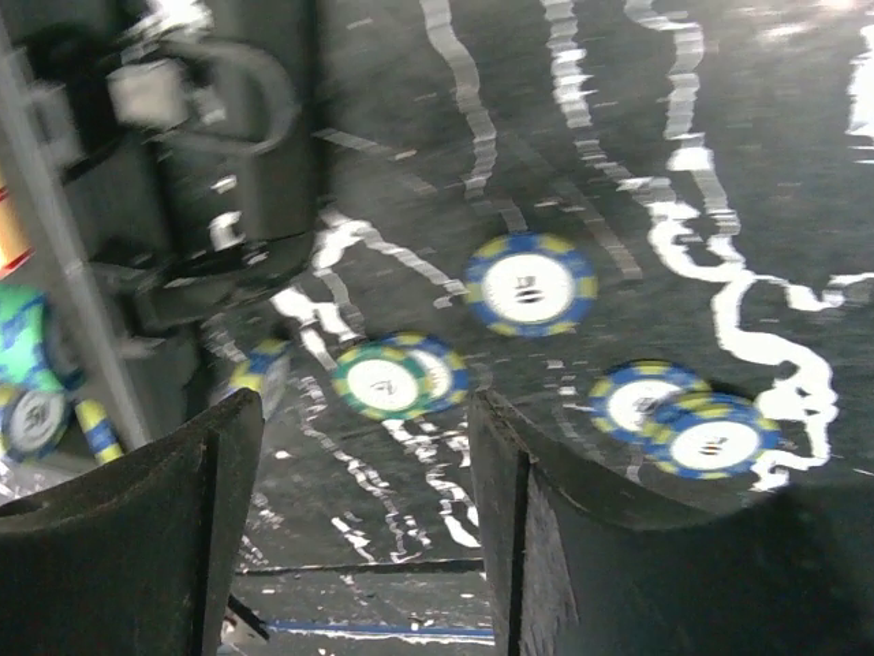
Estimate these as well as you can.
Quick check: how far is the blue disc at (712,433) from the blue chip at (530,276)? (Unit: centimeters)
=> ~8.6 cm
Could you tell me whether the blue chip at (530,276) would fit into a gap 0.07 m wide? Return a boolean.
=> true
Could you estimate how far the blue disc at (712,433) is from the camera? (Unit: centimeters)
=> ~20.3 cm
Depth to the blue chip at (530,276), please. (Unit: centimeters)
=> ~19.0 cm
